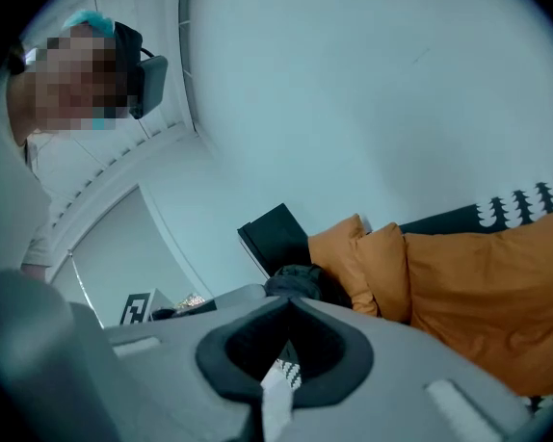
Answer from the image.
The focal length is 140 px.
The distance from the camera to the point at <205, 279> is 60.7 inches.
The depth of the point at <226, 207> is 69.8 inches.
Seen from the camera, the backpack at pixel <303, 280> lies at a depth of 20.8 inches.
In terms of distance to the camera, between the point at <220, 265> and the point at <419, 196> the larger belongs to the point at <220, 265>.
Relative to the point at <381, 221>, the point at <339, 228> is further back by 4.2 inches.
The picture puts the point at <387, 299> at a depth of 15.6 inches.
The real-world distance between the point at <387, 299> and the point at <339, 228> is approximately 14.1 inches.
